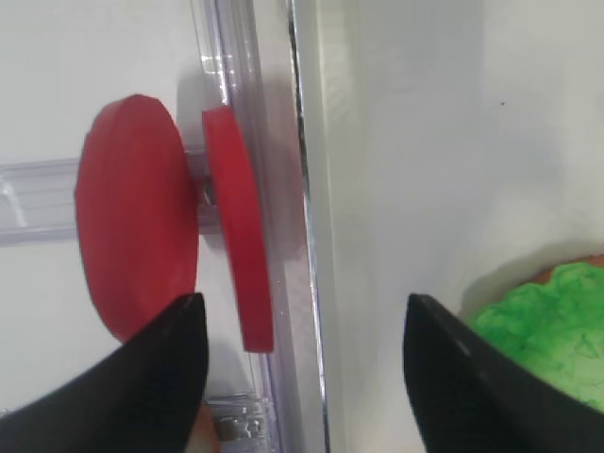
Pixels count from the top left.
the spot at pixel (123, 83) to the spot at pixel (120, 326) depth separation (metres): 0.059
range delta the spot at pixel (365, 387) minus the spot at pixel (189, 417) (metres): 0.126
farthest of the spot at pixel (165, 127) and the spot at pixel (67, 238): spot at pixel (67, 238)
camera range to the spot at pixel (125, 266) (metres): 0.118
